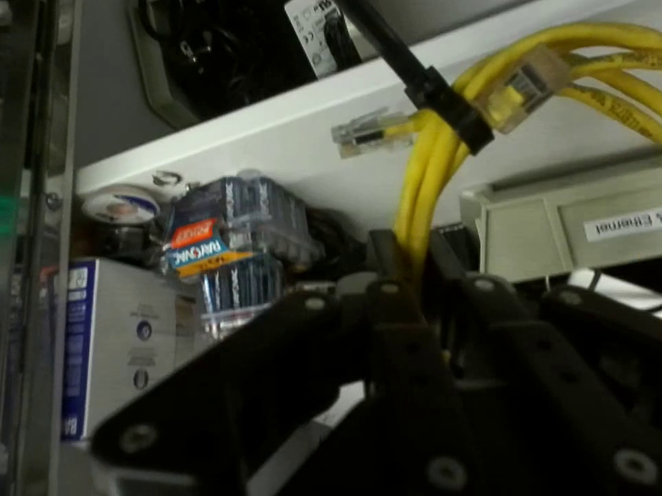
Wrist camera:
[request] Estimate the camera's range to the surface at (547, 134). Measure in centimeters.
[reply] About 34cm.
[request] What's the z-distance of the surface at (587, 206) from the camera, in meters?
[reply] About 0.33m.
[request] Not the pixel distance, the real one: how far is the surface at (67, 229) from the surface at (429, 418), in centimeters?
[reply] About 30cm.
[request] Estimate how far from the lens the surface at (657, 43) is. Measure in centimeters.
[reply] About 15cm.
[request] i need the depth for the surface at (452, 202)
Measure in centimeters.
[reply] About 40cm.
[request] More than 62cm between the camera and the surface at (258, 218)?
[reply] No.
